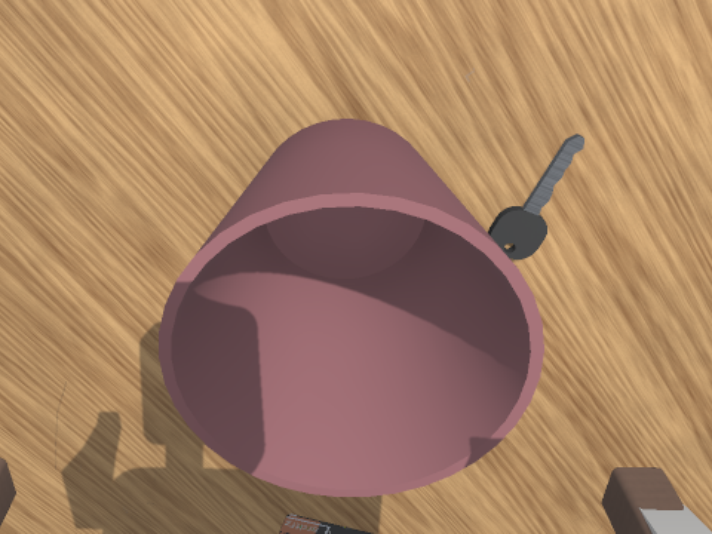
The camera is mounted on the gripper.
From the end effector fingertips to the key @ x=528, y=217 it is 6 in.
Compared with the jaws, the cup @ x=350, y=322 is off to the right.
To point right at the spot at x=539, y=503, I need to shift 4 in right and 6 in down.
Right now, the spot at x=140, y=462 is 8 in from the gripper tips.
